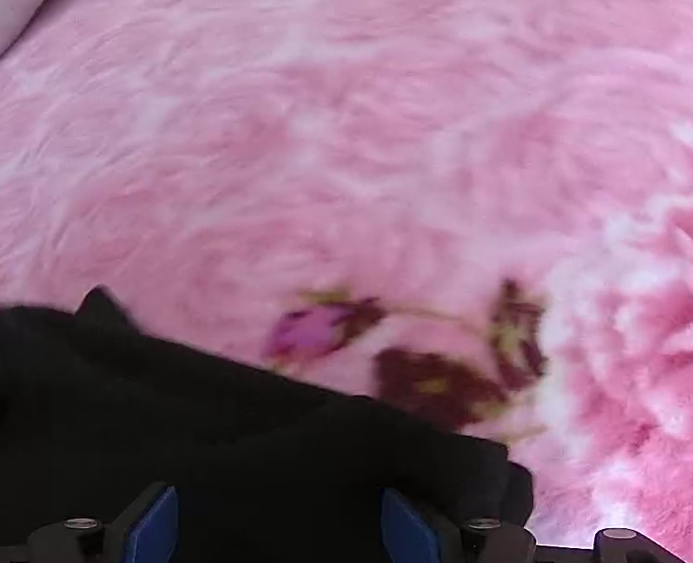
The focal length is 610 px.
Input: How far away does the point at (663, 337) sit from the point where this was shot? Report lengths in cm.
Output: 19.6
Input: What distance separates the pink rose blanket at (356, 103) from the camera? Report lengths in cm.
Output: 33.6
Input: Would the point at (398, 66) be farther from the viewpoint than the point at (505, 275)?
Output: Yep
Input: Guess how far the point at (668, 444) is from the lens. Report lengths in cm.
Output: 17.6
Input: Range to the point at (234, 263)? Report lengths in cm.
Output: 29.2
